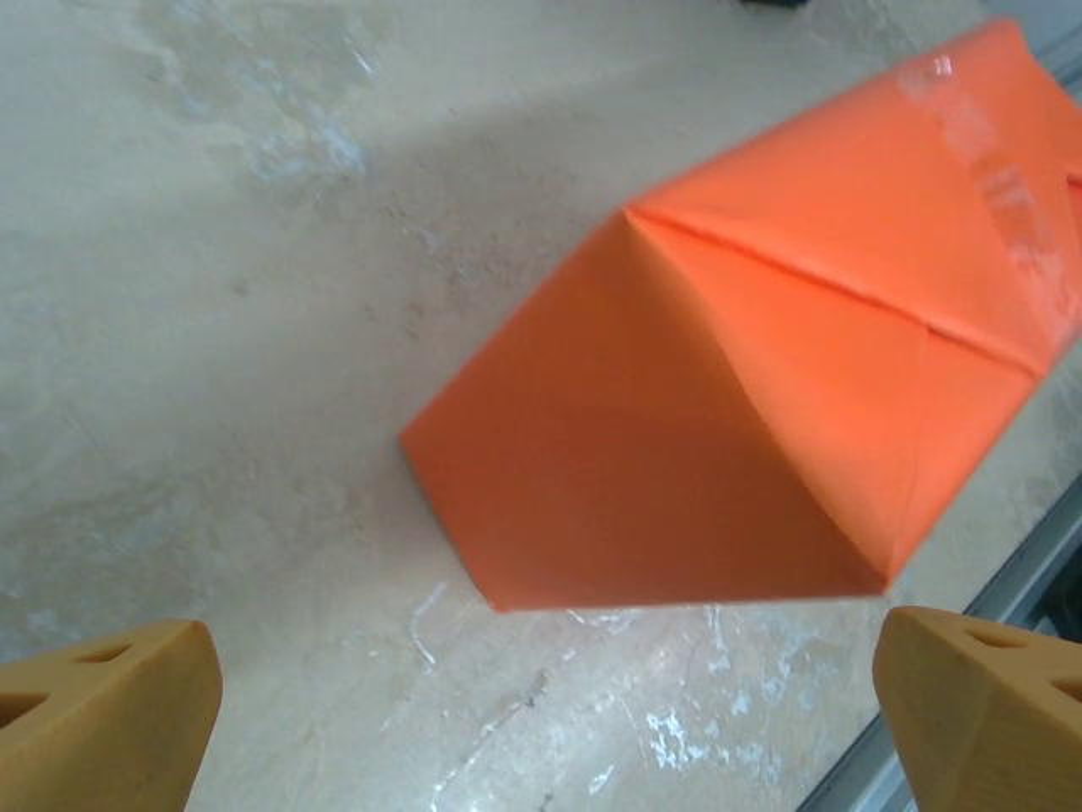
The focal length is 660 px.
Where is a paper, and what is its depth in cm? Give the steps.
Pixel: (795, 389)
Endpoints: (688, 171), (891, 578)
Size in pixels = √((891 − 688)² + (578 − 171)²) = 455 px
Physical size ≈ 6.8 cm
Distance = focal length × physical size ÷ size in pixels = 660 × 6.8 ÷ 455 = 9.9 cm
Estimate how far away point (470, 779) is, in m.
0.204
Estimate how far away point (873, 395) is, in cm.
10.2
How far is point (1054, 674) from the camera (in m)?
0.070
